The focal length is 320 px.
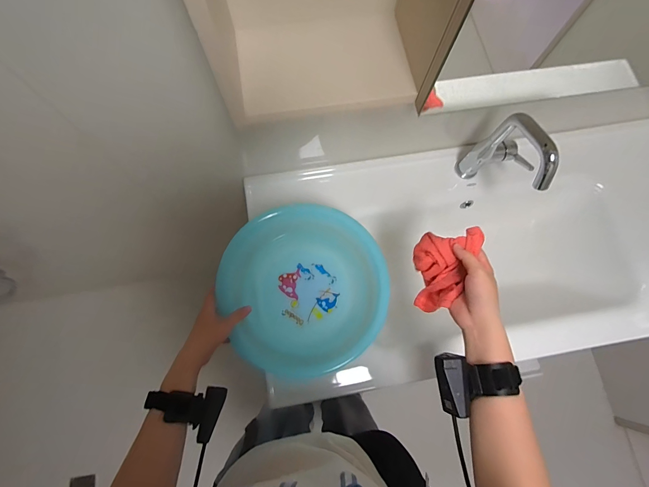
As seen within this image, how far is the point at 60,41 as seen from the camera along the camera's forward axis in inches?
29.25

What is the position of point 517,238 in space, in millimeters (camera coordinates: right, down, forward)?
(490, -13, 816)

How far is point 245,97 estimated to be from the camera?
337 millimetres

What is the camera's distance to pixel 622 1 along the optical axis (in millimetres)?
1085

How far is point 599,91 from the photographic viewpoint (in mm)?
747

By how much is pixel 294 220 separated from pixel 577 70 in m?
0.826

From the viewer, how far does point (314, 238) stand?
639mm

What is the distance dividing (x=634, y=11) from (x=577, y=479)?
6.503ft

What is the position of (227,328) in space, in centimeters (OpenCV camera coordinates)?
(-14.8, 13.0, 49.1)

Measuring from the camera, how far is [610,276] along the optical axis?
71.7 cm

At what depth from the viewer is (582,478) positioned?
153.3 cm

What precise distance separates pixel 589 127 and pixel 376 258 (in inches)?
25.48

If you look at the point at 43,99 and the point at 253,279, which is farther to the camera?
the point at 43,99

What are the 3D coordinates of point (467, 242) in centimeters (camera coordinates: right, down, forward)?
(20.4, -0.1, 45.8)

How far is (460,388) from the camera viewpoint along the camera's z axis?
382 millimetres

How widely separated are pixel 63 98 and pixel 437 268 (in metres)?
0.982

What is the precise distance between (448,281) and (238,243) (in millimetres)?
360

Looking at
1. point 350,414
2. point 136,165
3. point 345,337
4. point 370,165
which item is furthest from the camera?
point 136,165

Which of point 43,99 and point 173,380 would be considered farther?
point 43,99

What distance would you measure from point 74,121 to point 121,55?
0.735ft

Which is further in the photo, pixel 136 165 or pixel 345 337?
pixel 136 165

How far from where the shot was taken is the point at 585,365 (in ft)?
4.803

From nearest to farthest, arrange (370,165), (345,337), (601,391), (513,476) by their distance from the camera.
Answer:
(513,476), (345,337), (370,165), (601,391)
